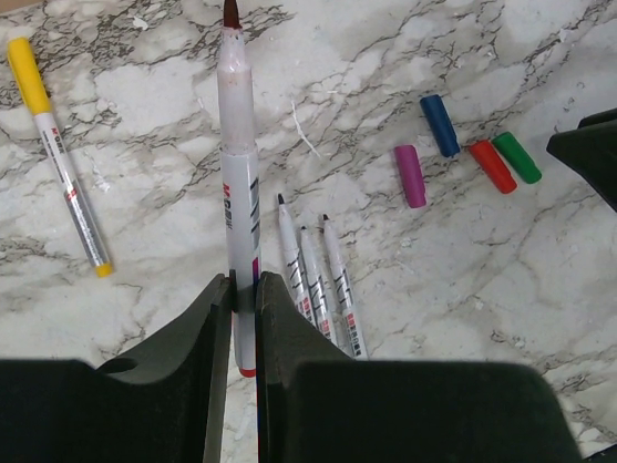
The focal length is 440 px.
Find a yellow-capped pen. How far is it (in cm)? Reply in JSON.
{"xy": [58, 153], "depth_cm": 24.6}
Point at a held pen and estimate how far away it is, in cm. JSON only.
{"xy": [236, 146], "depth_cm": 10.9}
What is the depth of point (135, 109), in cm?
25.9
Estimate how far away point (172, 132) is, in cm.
26.3
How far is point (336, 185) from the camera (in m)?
0.281
